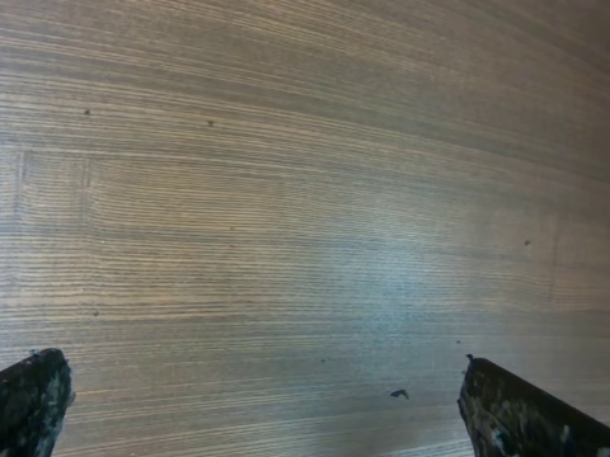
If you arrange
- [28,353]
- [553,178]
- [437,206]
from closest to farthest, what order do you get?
1. [28,353]
2. [437,206]
3. [553,178]

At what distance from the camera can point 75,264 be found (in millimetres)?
246

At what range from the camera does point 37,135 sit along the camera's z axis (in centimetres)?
23.6

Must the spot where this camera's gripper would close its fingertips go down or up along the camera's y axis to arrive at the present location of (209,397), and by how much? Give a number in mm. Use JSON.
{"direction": "down", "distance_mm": 85}

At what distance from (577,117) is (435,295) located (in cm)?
26.5

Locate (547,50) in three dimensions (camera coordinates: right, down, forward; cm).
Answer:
(24.7, -18.3, 44.0)

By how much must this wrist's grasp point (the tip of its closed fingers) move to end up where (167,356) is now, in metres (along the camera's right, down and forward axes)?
(-0.084, 0.052, 0.176)

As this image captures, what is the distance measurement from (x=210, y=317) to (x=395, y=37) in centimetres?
27.5

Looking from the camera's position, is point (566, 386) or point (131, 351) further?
point (566, 386)

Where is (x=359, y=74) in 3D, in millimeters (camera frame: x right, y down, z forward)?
(43, -125, 339)

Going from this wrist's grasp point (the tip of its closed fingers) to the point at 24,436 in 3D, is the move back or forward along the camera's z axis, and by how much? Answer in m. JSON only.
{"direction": "back", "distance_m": 0.019}

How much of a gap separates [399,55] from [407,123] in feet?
0.191

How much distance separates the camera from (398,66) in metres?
0.356

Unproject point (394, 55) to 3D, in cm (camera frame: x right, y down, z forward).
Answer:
(7.5, -14.6, 35.4)

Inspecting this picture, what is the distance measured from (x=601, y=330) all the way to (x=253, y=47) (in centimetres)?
47.6

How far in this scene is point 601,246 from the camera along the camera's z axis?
47.9 centimetres

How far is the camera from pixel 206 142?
28.3 centimetres

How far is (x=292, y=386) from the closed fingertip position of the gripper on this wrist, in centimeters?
23.4

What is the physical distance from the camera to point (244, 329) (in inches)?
11.61

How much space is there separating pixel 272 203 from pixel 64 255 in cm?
14.3

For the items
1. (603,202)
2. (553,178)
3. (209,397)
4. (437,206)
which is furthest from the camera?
(603,202)

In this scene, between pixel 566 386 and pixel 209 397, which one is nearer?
pixel 209 397

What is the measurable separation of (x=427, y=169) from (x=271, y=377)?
219 millimetres

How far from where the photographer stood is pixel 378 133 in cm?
34.7

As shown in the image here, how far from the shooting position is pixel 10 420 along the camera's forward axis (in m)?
0.070

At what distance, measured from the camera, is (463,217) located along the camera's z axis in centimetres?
38.8

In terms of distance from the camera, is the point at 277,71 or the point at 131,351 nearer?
the point at 131,351
